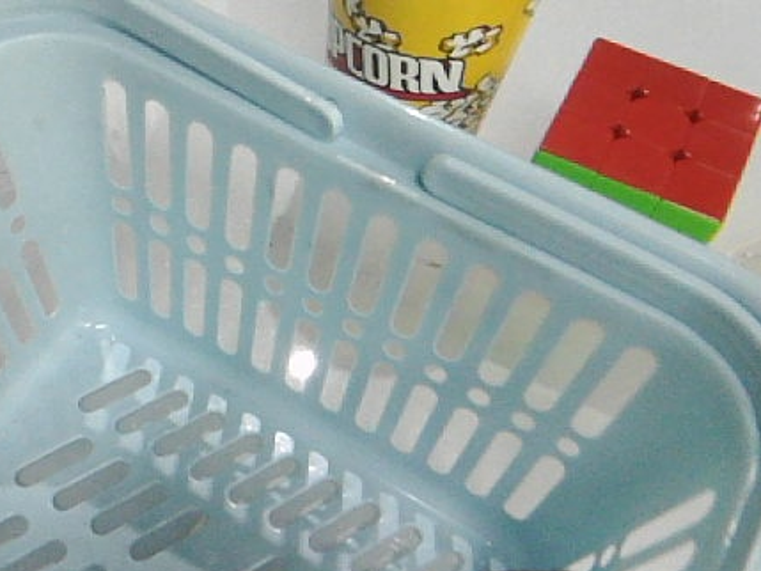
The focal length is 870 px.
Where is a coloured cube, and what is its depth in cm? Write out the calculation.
Location: (659, 137)
Opposite edges: (568, 95), (741, 174)
Size in pixels = √((741 - 568)² + (174 - 95)²) = 190 px
Actual size ≈ 8.6 cm
Depth = focal length × actual size / size in pixels = 870 × 8.6 / 190 = 39.4 cm
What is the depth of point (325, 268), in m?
0.333
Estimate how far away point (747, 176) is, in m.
0.523
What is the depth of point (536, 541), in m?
0.380
